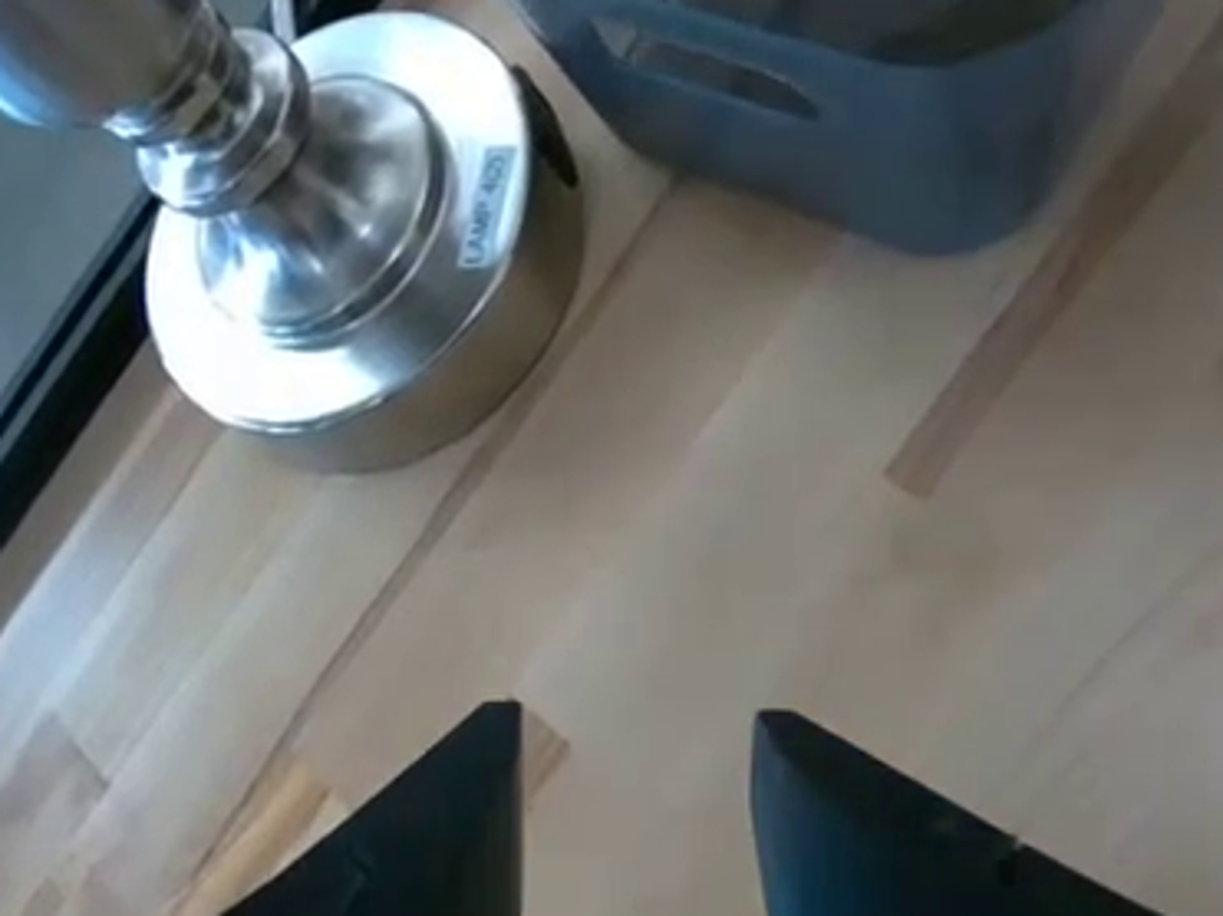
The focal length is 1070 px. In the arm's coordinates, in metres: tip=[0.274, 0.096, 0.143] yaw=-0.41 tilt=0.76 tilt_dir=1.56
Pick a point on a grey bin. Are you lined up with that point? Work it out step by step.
Grey bin: at (878, 93)
Spot straight below the gripper: (814, 852)
Offset right in the picture ≈ 0.033 m
Offset up in the picture ≈ 0.132 m
Picture right, in the arm's axes = (cos(yaw), sin(yaw)) = (cos(-0.41), sin(-0.41)) = (0.917, -0.399)
Picture up, in the arm's axes = (-sin(yaw), cos(yaw)) = (0.399, 0.917)
Move = offset right × picture right + offset up × picture up = 0.033 × (0.917, -0.399) + 0.132 × (0.399, 0.917) = (0.083, 0.108) m
Goal = tip + move = (0.274, 0.096) + (0.083, 0.108) = (0.357, 0.204) m
Distance to move = √(0.083² + 0.108²) = 0.136 m
Lined up (within 0.02 m)? 0.136 ≥ 0.02, so no
